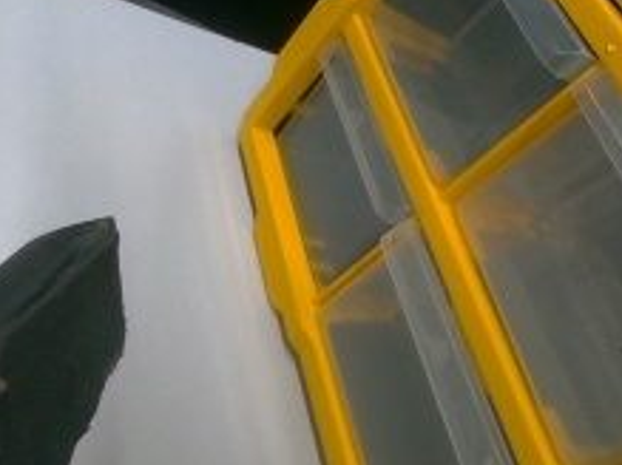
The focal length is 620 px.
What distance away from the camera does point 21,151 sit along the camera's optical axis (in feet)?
0.99

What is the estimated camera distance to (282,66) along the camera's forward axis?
1.179ft

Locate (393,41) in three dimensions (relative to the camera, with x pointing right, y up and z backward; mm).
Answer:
(41, 95, -303)

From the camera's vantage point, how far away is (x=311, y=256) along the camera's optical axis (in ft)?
1.10

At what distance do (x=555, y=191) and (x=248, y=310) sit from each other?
170mm

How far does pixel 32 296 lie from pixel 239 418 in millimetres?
233

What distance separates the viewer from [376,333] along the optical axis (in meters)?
0.29

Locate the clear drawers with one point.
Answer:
[441,347]

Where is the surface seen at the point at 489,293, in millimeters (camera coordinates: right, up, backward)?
(70, -24, -241)

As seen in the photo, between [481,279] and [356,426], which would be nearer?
[481,279]

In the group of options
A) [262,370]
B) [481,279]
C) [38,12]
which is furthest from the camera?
[38,12]

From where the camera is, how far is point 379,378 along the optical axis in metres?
0.28

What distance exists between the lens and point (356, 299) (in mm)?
299

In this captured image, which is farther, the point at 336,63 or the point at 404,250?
the point at 336,63

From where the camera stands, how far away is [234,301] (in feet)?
1.07

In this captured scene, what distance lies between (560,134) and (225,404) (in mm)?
187

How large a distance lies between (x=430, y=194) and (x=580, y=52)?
0.08 metres

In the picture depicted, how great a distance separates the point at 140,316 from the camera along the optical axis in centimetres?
29.0
